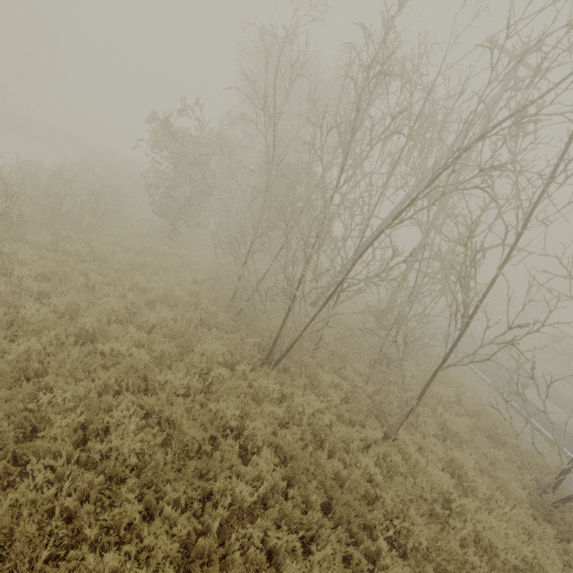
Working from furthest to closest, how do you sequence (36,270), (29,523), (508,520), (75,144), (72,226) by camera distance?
(75,144)
(72,226)
(36,270)
(508,520)
(29,523)

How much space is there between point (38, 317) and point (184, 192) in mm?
9047

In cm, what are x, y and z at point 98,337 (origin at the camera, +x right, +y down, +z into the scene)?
(-427, 115, 649)

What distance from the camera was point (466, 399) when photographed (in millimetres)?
9539

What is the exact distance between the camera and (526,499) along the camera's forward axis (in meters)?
6.80

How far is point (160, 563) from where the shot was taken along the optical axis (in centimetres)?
348

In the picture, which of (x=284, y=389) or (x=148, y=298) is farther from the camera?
(x=148, y=298)

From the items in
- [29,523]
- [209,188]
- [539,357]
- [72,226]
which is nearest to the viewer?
[29,523]

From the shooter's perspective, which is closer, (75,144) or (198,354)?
(198,354)

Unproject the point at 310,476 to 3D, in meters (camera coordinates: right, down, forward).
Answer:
(0.41, 3.28, 4.94)

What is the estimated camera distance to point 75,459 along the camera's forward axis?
4059 mm

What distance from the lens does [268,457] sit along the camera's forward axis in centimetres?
504

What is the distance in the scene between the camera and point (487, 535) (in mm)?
5090

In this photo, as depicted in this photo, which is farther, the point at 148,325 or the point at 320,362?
the point at 320,362

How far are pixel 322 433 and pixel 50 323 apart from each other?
6.01 meters

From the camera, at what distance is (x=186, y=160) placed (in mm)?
13422

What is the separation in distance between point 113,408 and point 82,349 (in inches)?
56.2

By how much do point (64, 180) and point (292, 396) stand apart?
1298 centimetres

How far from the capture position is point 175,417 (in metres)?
5.03

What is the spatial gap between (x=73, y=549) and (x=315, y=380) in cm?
557

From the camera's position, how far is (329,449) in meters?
6.02
